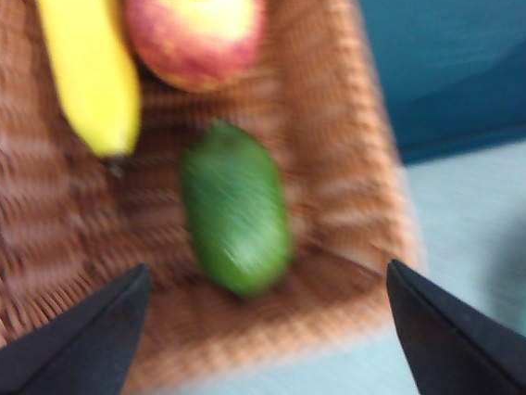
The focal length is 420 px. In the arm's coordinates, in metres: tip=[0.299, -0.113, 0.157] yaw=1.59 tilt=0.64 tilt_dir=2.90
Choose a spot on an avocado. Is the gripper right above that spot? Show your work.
Avocado: at (236, 209)
Where the gripper would land: (241, 278)
Error right in the image ≈ -0.003 m
Error up in the image ≈ 0.031 m
Image right, in the arm's axes = (cos(yaw), sin(yaw)) = (cos(1.59), sin(1.59)) = (-0.019, 1.000)
Image up, in the arm's axes = (-sin(yaw), cos(yaw)) = (-1.000, -0.019)
Move = error right * image right + error up * image up = -0.003 * (-0.019, 1.000) + 0.031 * (-1.000, -0.019) = (-0.031, -0.004) m
New position = tip + move = (0.299, -0.113) + (-0.031, -0.004) = (0.268, -0.117) m
Length of the move = sqrt((-0.031)^2 + (-0.004)^2) = 0.031 m
Lined up (within 0.02 m)? 0.031 >= 0.02, so no
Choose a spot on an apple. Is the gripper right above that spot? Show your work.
Apple: at (195, 16)
Where the gripper would land: (241, 278)
Error right in the image ≈ -0.027 m
Error up in the image ≈ 0.119 m
Image right, in the arm's axes = (cos(yaw), sin(yaw)) = (cos(1.59), sin(1.59)) = (-0.019, 1.000)
Image up, in the arm's axes = (-sin(yaw), cos(yaw)) = (-1.000, -0.019)
Move = error right * image right + error up * image up = -0.027 * (-0.019, 1.000) + 0.119 * (-1.000, -0.019) = (-0.118, -0.029) m
New position = tip + move = (0.299, -0.113) + (-0.118, -0.029) = (0.181, -0.142) m
Length of the move = sqrt((-0.118)^2 + (-0.029)^2) = 0.122 m
Lined up (within 0.02 m)? 0.122 >= 0.02, so no
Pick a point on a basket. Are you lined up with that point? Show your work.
Basket: at (337, 183)
Where the gripper would land: (241, 278)
Error right in the image ≈ 0.056 m
Error up in the image ≈ 0.053 m
Image right, in the arm's axes = (cos(yaw), sin(yaw)) = (cos(1.59), sin(1.59)) = (-0.019, 1.000)
Image up, in the arm's axes = (-sin(yaw), cos(yaw)) = (-1.000, -0.019)
Move = error right * image right + error up * image up = 0.056 * (-0.019, 1.000) + 0.053 * (-1.000, -0.019) = (-0.054, 0.055) m
New position = tip + move = (0.299, -0.113) + (-0.054, 0.055) = (0.245, -0.058) m
Length of the move = sqrt((-0.054)^2 + 0.055^2) = 0.077 m
Lined up (within 0.02 m)? 0.077 >= 0.02, so no
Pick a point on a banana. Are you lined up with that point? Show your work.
Banana: at (85, 47)
Where the gripper would land: (241, 278)
Error right in the image ≈ -0.079 m
Error up in the image ≈ 0.109 m
Image right, in the arm's axes = (cos(yaw), sin(yaw)) = (cos(1.59), sin(1.59)) = (-0.019, 1.000)
Image up, in the arm's axes = (-sin(yaw), cos(yaw)) = (-1.000, -0.019)
Move = error right * image right + error up * image up = -0.079 * (-0.019, 1.000) + 0.109 * (-1.000, -0.019) = (-0.107, -0.081) m
New position = tip + move = (0.299, -0.113) + (-0.107, -0.081) = (0.192, -0.194) m
Length of the move = sqrt((-0.107)^2 + (-0.081)^2) = 0.134 m
Lined up (within 0.02 m)? 0.134 >= 0.02, so no
